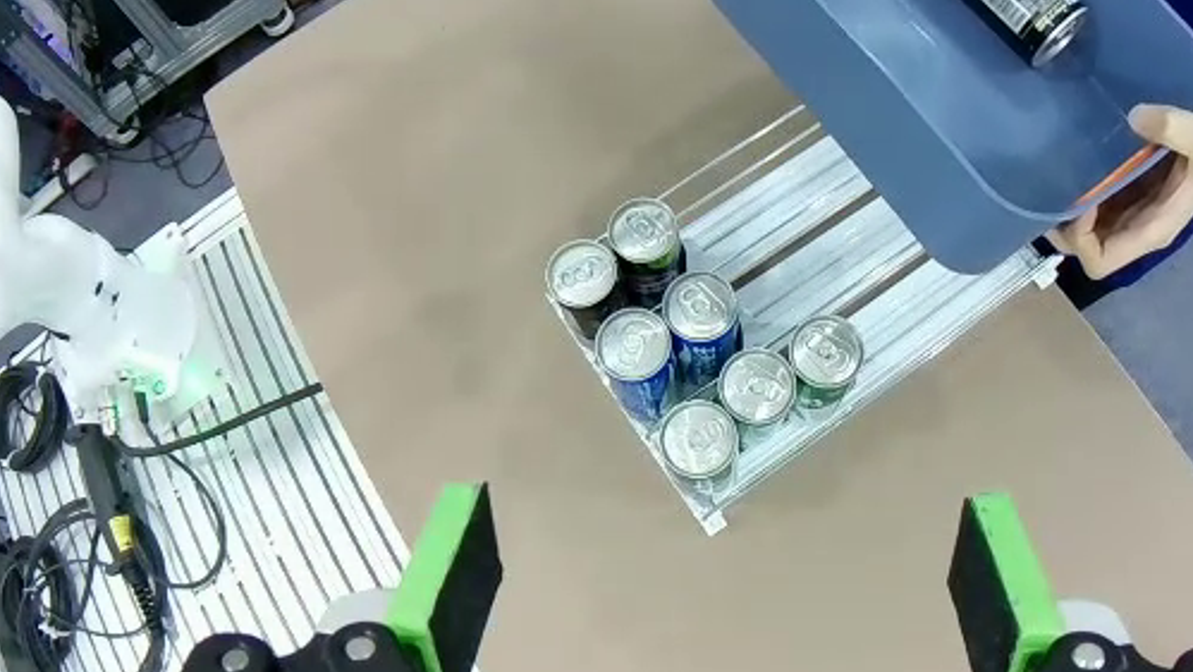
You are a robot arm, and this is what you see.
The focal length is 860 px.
(1) If the centre marker had to be moved to sit on the green can near (826,343), should the marker go left or right?
Solution: Right
(2) Suppose a robot drags the green can near (826,343) a little to the left. Relative to the image, is that toward the centre or away from the centre?
Solution: Toward the centre
